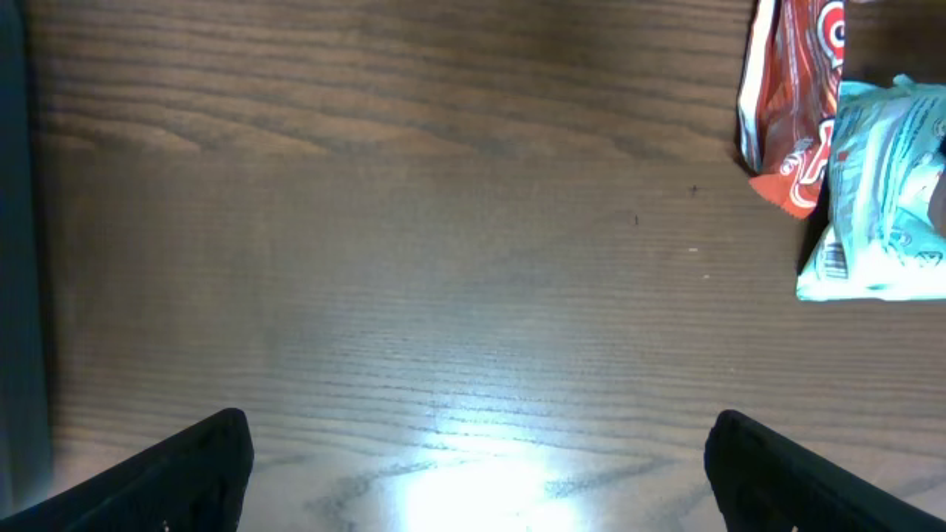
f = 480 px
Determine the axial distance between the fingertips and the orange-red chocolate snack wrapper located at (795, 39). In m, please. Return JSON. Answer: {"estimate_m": 0.229}
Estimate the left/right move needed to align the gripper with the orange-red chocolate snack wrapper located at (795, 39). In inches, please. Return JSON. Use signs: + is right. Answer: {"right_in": 7.1}
